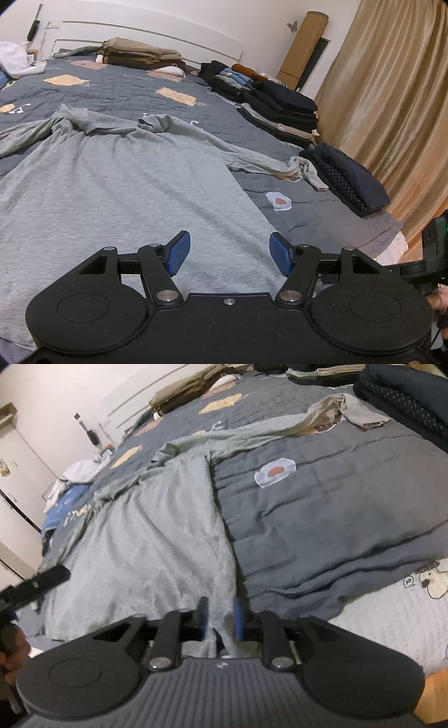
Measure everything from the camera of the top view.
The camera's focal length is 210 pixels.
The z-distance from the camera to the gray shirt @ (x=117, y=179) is 28.9 cm.
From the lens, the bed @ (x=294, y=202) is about 47.3 cm away.
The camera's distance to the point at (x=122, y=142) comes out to 37.6 cm.
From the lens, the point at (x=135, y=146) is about 38.7 cm away.
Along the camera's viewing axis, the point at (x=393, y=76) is 108.4 cm out.
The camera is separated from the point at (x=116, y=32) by 115.7 cm.
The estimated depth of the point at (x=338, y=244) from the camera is 40.1 cm.
